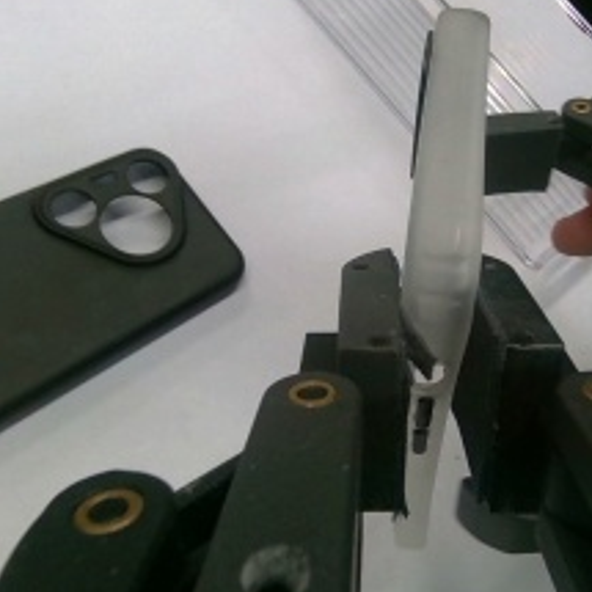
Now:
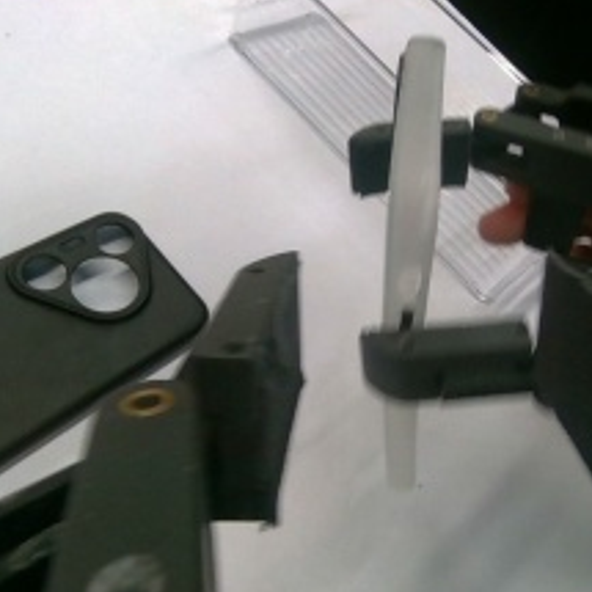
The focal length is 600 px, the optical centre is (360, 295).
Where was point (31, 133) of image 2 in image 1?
[62, 59]
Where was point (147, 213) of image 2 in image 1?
[180, 152]
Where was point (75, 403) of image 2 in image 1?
[102, 349]
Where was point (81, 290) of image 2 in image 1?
[111, 230]
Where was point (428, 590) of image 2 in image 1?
[461, 567]
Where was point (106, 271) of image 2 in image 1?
[137, 211]
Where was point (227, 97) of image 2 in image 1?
[270, 33]
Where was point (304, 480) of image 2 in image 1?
hidden
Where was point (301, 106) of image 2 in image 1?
[348, 47]
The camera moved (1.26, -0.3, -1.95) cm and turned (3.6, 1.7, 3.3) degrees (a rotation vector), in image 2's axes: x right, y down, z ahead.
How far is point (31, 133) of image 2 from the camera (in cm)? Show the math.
In image 1: (62, 59)
Lens distortion: small
Corrected for the turn = (62, 59) rotated by (-3.6, -1.7, -3.3) degrees = (34, 116)
Shift in y = 116 − 133 = -17 px
Pixels from centre = 116 − 295 = -179 px
Depth = (focal length × move down − pixels from centre × move ahead) ÷ shift = (600 × (-0.3) − (-179) × (-1.95)) ÷ (-17) = (-180 − 349.05) ÷ (-17) = -529.05 ÷ (-17) = 31.1 cm
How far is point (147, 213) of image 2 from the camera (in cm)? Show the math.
In image 1: (180, 152)
Lens distortion: small
Corrected for the turn = (180, 152) rotated by (-3.6, -1.7, -3.3) degrees = (156, 201)
Shift in y = 201 − 213 = -12 px
Pixels from centre = 201 − 295 = -94 px
Depth = (focal length × move down − pixels from centre × move ahead) ÷ shift = (600 × (-0.3) − (-94) × (-1.95)) ÷ (-12) = (-180 − 183.3) ÷ (-12) = -363.3 ÷ (-12) = 30.3 cm
